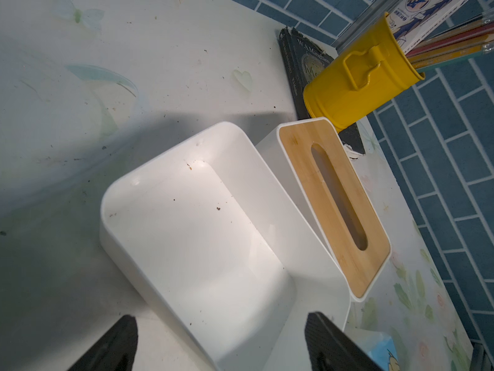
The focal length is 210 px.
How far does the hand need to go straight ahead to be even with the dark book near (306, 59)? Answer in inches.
Around 15 inches

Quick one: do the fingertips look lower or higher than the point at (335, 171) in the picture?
Lower

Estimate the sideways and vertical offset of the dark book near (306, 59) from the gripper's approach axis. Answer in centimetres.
15 centimetres right, 13 centimetres up

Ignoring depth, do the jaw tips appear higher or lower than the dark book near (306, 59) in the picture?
Lower

